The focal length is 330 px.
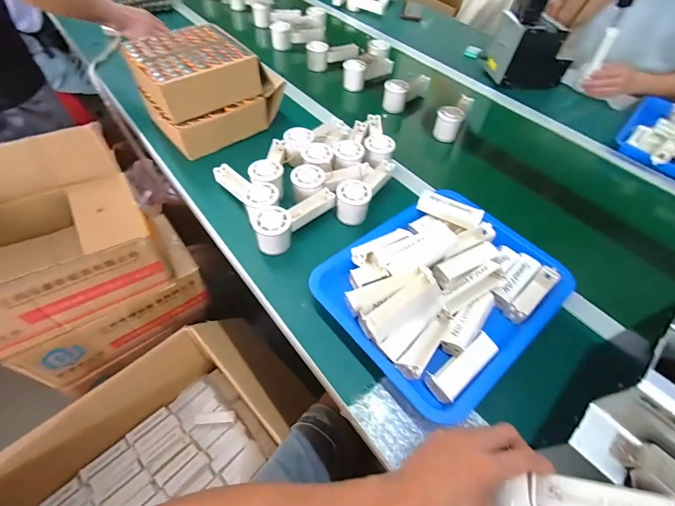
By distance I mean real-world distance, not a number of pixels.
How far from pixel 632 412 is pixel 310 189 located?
0.495 m

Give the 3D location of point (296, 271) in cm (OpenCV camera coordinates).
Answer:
(-6.8, 3.1, 55.0)

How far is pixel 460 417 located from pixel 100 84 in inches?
44.48

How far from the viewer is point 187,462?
32.46 inches

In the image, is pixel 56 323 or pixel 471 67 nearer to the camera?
pixel 56 323

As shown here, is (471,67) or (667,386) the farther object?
(471,67)

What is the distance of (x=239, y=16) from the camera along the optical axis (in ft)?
4.109

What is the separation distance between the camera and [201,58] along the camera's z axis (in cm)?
60.6

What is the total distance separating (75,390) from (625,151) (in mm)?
1411

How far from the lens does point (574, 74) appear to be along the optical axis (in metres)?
1.003

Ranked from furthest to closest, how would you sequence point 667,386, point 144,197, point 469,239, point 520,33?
point 144,197 > point 520,33 > point 469,239 > point 667,386

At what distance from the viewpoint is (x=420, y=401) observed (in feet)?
1.300

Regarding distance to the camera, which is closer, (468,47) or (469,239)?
(469,239)

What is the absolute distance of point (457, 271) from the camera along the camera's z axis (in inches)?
18.35

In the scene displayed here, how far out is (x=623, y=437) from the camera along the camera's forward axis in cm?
31.8

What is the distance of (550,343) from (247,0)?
56.24 inches

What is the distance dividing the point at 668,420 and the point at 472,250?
0.878 ft

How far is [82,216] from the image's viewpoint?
2.046 feet

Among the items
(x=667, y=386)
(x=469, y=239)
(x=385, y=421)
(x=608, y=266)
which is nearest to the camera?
(x=667, y=386)

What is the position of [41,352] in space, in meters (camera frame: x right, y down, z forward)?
(-0.584, 0.198, 0.652)

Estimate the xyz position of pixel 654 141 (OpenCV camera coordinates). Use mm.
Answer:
(714, -251, 743)

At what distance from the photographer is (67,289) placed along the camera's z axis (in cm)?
58.8

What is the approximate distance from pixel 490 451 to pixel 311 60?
3.281 feet
